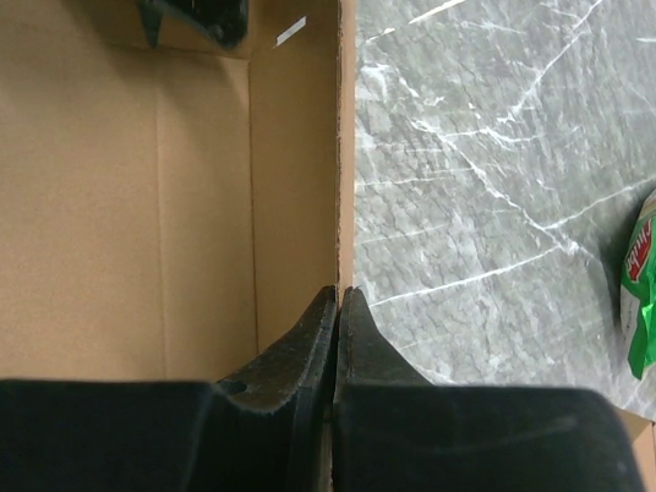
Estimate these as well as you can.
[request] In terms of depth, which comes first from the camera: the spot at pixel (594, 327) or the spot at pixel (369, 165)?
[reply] Going with the spot at pixel (369, 165).
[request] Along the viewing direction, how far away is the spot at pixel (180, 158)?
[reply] Depth: 23 centimeters.
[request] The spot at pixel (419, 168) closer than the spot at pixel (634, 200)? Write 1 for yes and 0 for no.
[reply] 1
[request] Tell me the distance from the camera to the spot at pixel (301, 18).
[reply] The depth is 19 centimeters.
